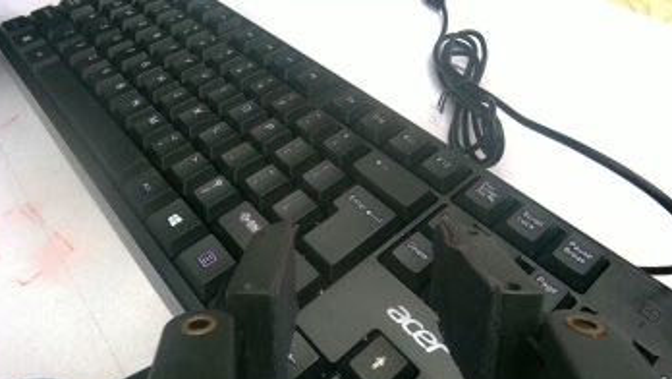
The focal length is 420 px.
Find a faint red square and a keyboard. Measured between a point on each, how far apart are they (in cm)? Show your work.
Faint red square: pixel (20, 242), depth ≈ 18.1 cm
Keyboard: pixel (209, 116), depth ≈ 19.7 cm
Gap in the image plane ≈ 9.8 cm
Depth gap = 19.7 - 18.1 = 1.6 cm
Straight-line distance = √(gap in the image plane² + depth gap²) = √(9.8² + 1.6²) = 9.9 cm
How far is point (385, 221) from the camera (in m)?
0.16
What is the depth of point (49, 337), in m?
0.15
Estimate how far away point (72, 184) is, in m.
0.20
